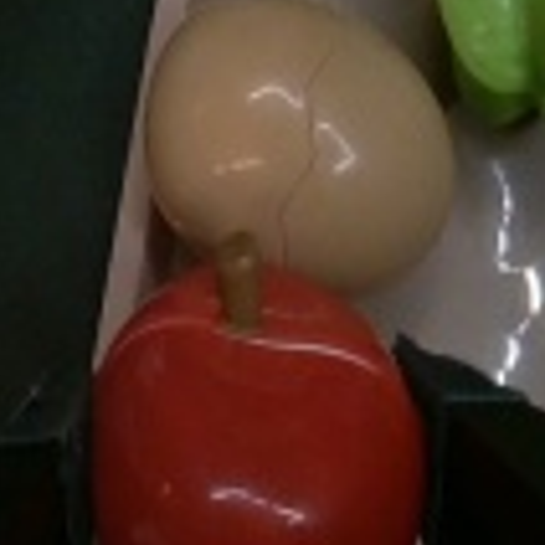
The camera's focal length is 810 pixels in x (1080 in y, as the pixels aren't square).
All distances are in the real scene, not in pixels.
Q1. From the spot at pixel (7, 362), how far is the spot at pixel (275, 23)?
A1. Approximately 8.2 cm

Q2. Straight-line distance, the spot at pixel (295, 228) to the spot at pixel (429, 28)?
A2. Approximately 5.9 cm

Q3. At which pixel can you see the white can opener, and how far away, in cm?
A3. Not found

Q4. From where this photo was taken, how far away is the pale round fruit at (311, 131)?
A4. Approximately 13.9 cm

